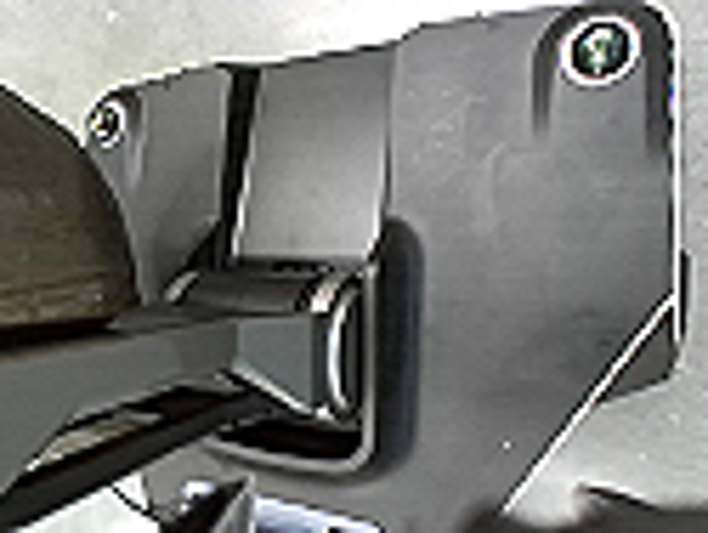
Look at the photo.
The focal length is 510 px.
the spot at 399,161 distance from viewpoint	46.7 cm
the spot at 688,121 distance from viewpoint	60.8 cm
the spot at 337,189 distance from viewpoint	53.6 cm
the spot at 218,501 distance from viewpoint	11.7 cm
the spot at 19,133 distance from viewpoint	32.3 cm
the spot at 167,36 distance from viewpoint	92.4 cm
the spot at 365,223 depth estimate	51.1 cm
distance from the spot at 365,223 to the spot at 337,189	5.3 cm
